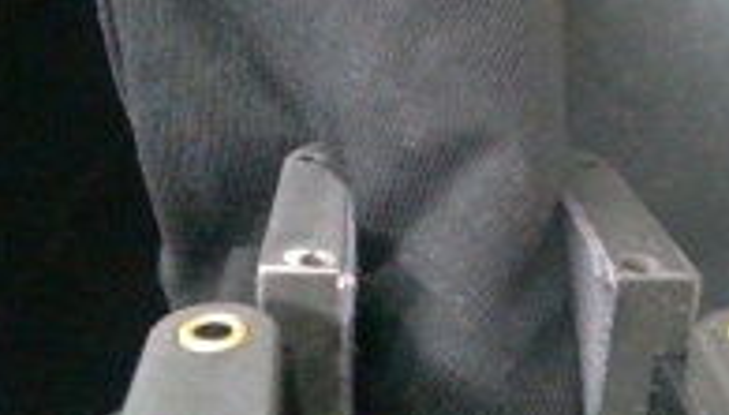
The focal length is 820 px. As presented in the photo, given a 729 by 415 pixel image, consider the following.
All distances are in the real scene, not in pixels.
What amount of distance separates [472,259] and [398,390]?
0.62 inches

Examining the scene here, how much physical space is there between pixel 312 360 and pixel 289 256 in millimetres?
11

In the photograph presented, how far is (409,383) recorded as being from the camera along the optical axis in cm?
8.7

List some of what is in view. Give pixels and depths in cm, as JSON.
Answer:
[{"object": "cloth", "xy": [390, 69], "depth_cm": 9.1}]

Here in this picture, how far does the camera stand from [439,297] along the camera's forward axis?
0.286 ft

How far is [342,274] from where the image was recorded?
0.265ft

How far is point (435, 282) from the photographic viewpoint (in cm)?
8.8

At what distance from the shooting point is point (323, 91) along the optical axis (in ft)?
0.333

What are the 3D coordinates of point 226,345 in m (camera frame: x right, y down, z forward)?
(-0.012, 0.012, 0.072)

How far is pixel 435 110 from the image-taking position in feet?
0.293

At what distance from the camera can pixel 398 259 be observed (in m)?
0.091

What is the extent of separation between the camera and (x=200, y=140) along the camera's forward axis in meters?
0.130

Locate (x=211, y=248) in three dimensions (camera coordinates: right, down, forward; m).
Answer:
(-0.026, 0.007, 0.139)

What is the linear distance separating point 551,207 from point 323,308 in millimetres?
28
